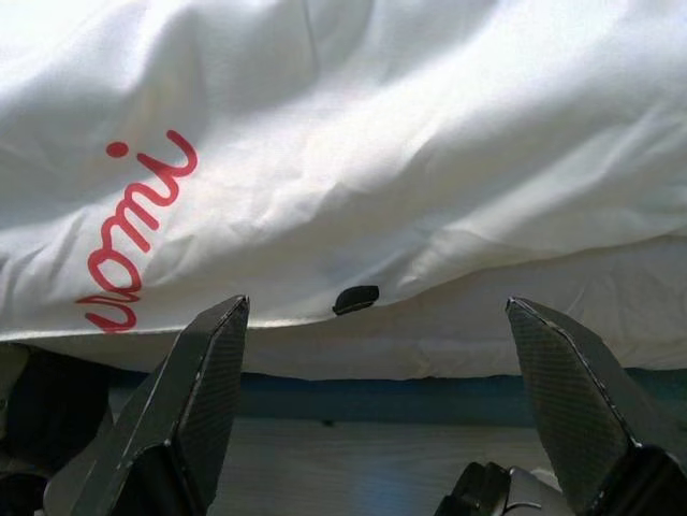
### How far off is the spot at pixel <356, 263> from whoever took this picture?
Estimated at 19 centimetres.

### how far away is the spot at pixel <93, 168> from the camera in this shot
I'd say 19 centimetres.

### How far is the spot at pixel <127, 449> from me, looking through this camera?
Estimated at 6 centimetres.

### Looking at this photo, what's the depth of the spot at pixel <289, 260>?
Looks like 19 centimetres.

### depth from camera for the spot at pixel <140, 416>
Maybe 7 centimetres.

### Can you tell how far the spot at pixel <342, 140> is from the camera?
Depth: 17 centimetres.

